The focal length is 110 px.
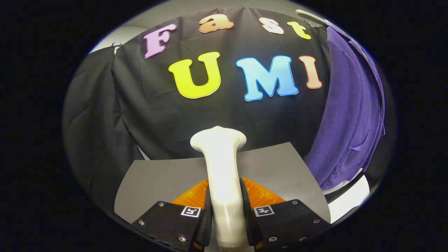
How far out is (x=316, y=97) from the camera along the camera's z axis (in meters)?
0.640

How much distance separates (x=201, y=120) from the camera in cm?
68.6

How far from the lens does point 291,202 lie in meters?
0.059

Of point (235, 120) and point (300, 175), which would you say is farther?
point (235, 120)

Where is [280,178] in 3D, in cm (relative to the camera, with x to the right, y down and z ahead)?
(11.2, 11.7, 20.6)

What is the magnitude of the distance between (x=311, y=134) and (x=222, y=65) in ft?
3.030

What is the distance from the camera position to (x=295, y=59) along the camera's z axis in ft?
1.671

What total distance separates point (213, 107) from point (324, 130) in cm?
57.7

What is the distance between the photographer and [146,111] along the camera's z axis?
587 mm

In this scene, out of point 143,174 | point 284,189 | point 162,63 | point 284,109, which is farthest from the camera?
point 284,109

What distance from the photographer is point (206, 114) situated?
0.674m

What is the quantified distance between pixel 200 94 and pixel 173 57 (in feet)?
1.072

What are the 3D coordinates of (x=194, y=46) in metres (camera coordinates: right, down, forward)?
(-0.188, -0.565, 0.476)

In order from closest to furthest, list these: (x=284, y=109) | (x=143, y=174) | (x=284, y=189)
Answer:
(x=284, y=189) → (x=143, y=174) → (x=284, y=109)

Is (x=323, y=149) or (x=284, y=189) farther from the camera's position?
(x=323, y=149)

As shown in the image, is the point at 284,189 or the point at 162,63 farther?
the point at 162,63

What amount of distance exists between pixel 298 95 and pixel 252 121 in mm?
391

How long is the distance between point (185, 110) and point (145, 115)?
27.5cm

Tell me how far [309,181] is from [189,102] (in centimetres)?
67.6

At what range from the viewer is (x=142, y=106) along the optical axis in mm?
564

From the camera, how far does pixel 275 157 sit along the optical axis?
0.865ft

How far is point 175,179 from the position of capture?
246 mm

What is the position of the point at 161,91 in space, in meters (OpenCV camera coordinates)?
(-0.385, -0.266, 0.561)
